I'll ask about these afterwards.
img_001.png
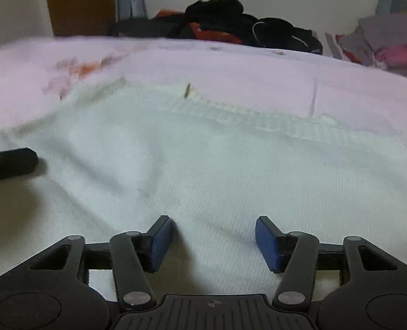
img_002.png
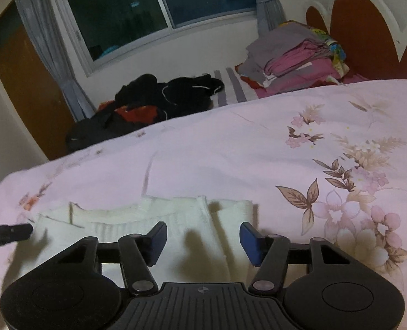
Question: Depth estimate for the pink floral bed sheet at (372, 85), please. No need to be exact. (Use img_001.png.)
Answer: 28 centimeters.

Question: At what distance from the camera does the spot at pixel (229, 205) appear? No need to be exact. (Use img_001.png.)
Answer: 15 centimeters.

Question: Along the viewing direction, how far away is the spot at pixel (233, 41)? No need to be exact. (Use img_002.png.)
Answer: 146 centimeters.

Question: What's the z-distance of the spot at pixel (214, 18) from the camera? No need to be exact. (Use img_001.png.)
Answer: 115 centimeters.

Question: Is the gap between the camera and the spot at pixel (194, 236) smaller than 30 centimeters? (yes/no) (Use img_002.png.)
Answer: Yes.

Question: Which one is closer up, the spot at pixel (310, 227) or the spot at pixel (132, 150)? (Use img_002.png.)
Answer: The spot at pixel (310, 227).

